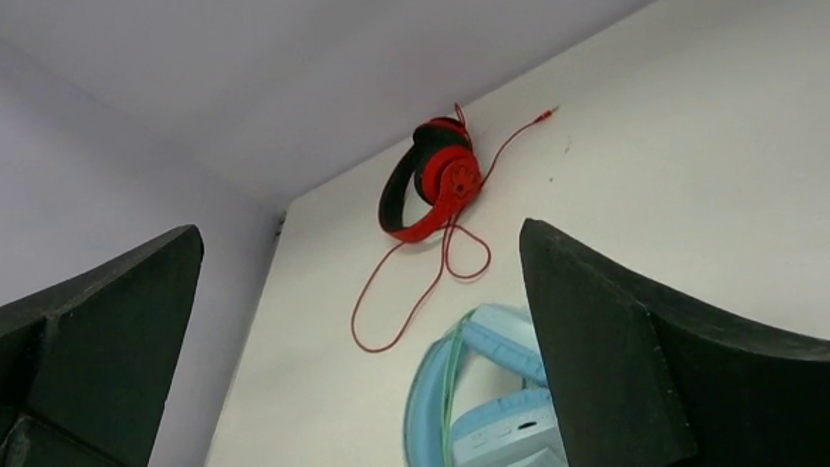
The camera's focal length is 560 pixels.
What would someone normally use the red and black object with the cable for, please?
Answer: Listening to audio.
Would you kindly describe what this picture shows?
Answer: Two dark gripper fingers reach over a pale surface holding a red and black pair of headphones with a red cable and a light blue and white pair, with plain walls behind.
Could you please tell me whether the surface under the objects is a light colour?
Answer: Yes, it is.
Give the straight-line distance between the headphones at (x=468, y=437) and the tool tip.
Answer: ~0.363 m
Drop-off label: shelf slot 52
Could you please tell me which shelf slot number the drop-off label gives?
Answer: The label gives shelf slot 52.
